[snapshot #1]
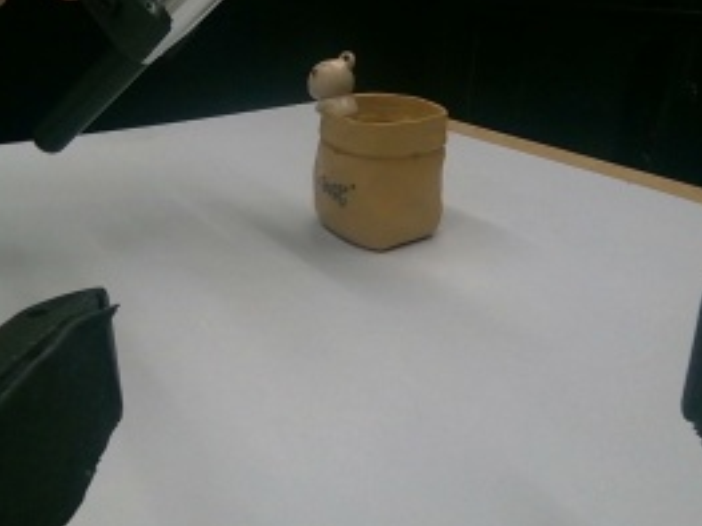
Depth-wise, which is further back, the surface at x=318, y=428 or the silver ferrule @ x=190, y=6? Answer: silver ferrule @ x=190, y=6
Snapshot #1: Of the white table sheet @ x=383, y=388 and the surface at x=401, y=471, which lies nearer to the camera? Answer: surface at x=401, y=471
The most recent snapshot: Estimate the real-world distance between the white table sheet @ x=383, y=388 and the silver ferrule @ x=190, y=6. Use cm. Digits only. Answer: 18
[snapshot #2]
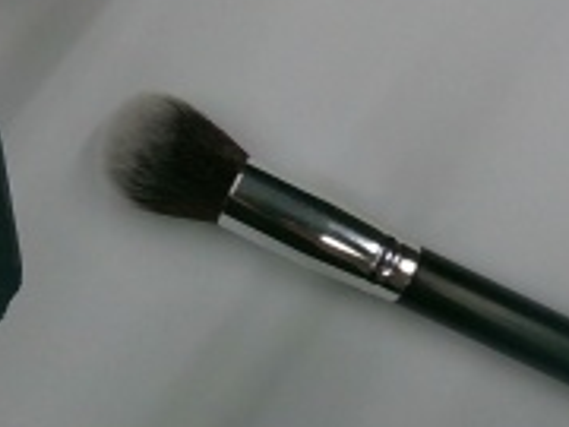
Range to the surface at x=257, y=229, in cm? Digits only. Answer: 18
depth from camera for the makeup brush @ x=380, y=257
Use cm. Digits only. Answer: 18
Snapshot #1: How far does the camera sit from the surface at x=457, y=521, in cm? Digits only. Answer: 18
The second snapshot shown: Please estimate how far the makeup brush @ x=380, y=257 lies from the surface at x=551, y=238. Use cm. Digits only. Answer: 5
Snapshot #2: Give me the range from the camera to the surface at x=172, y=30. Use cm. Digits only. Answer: 19
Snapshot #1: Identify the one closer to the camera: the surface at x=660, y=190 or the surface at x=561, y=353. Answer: surface at x=561, y=353
